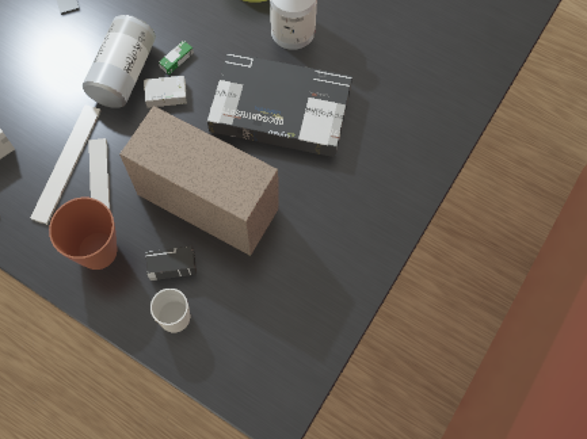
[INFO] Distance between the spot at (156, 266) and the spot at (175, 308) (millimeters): 59mm
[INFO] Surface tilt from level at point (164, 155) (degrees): 0 deg
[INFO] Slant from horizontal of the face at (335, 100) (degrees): 0 deg
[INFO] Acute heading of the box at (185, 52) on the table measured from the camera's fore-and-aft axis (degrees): 41 deg
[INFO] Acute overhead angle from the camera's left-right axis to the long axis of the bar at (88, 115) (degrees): 72 deg
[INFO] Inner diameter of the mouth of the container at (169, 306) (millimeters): 42mm
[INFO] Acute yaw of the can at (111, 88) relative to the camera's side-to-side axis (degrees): 72 deg
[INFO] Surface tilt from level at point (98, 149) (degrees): 1 deg
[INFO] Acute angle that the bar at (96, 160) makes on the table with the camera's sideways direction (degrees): 82 deg
